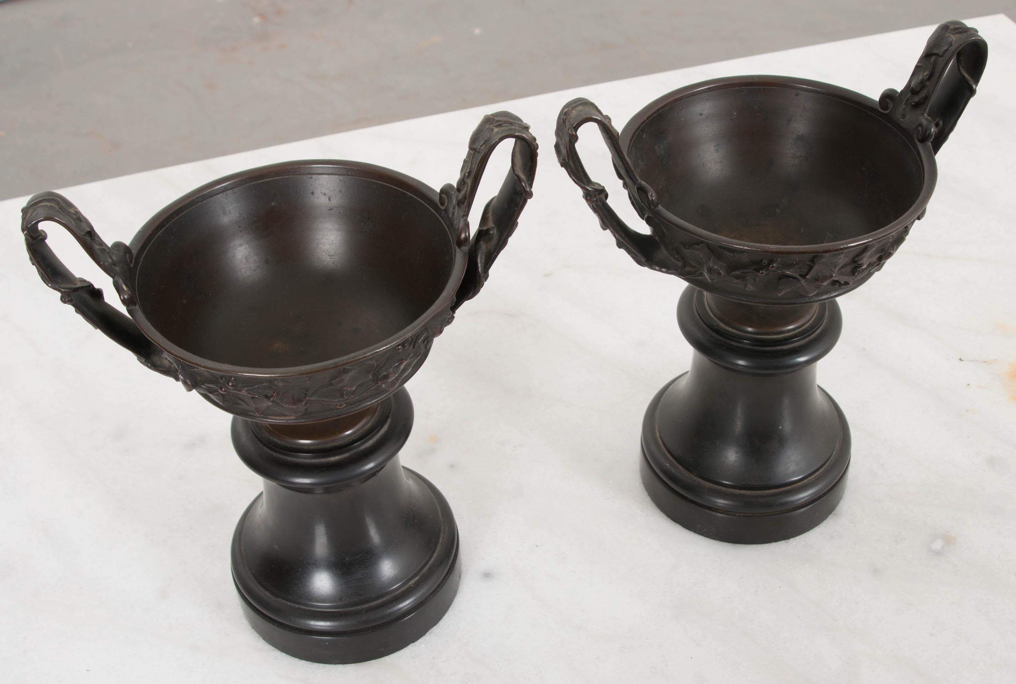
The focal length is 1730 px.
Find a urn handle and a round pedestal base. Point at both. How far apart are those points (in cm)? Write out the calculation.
Urn handle: at (497, 205), depth: about 62.8 cm
Round pedestal base: at (342, 538), depth: about 68.4 cm
Offset in the image plane: about 14.2 cm
Depth offset = 68.4 - 62.8 = 5.6 cm
Straight-line distance = sqrt(offset in the image plane^2 + depth offset^2) = sqrt(14.2^2 + 5.6^2) = 15.3 cm
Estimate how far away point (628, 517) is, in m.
0.747
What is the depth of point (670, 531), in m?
0.740
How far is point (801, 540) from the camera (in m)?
0.733
